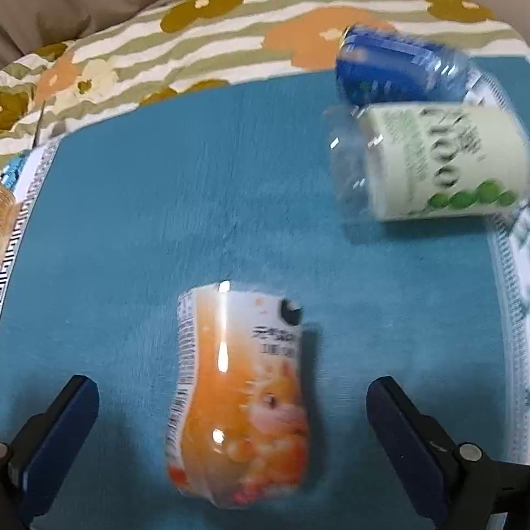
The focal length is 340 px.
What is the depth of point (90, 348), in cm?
21.6
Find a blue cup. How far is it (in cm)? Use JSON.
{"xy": [398, 66], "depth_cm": 15.0}
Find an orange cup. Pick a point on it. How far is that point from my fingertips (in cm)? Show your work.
Where the fingertips would meet: pixel (231, 380), depth ≈ 12.9 cm
Orange cup: pixel (242, 398), depth ≈ 11.6 cm
Forward = object depth - fingertip depth = 11.6 - 12.9 = -1.3 cm
Right of the fingertips ≈ 0.4 cm
Down from the fingertips ≈ 0.4 cm
Total distance = sqrt(forward^2 + right^2 + down^2) = sqrt((-1.3)^2 + 0.4^2 + 0.4^2) = 1.4 cm
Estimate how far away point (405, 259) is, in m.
0.165
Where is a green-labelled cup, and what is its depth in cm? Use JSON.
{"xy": [431, 167], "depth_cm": 12.4}
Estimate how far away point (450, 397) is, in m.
0.133
